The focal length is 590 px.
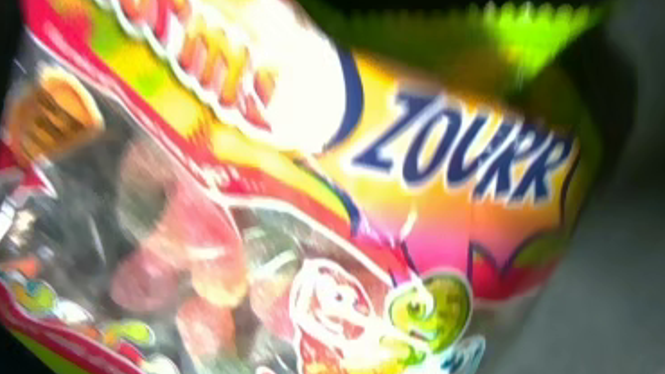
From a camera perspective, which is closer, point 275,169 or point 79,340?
point 275,169

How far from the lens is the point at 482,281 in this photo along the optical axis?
0.102 m

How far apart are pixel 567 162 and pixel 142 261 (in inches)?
3.27

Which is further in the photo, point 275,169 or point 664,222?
point 664,222

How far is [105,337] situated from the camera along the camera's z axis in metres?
0.129

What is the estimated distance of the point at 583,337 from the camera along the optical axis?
130mm

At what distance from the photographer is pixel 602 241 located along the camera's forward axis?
0.123 meters

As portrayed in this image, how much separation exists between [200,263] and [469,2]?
0.243 feet

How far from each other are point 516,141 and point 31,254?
101 millimetres

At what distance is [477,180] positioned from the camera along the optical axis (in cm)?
9.2

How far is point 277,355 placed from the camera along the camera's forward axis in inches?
4.57

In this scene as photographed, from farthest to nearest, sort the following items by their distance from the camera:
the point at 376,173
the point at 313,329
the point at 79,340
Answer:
the point at 79,340
the point at 313,329
the point at 376,173

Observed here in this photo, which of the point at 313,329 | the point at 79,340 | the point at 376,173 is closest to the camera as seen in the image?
the point at 376,173

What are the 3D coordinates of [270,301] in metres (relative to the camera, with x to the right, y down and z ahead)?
(-0.011, 0.022, 0.112)

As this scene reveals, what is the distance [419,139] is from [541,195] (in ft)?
0.086

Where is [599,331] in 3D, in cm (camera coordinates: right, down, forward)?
(6.3, 3.4, 12.9)

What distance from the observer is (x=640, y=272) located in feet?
0.402

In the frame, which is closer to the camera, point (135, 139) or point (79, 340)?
point (135, 139)

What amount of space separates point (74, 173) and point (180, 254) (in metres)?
0.026

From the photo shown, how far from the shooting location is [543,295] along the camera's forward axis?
130 mm

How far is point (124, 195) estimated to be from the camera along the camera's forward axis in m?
0.117

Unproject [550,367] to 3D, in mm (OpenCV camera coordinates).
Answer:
(53, 44, 135)
